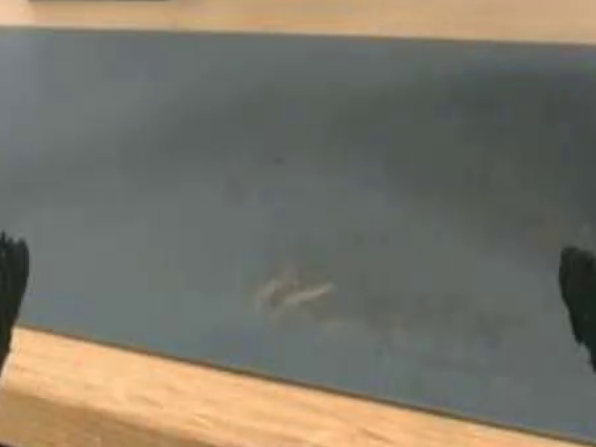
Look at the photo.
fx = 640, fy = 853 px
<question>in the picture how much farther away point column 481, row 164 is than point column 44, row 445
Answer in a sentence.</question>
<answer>Point column 481, row 164 sits 4.8 inches further back.</answer>
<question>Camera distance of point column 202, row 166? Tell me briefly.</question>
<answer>About 14.3 inches.</answer>
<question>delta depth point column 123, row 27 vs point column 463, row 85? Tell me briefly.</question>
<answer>About 7.6 inches further away.</answer>
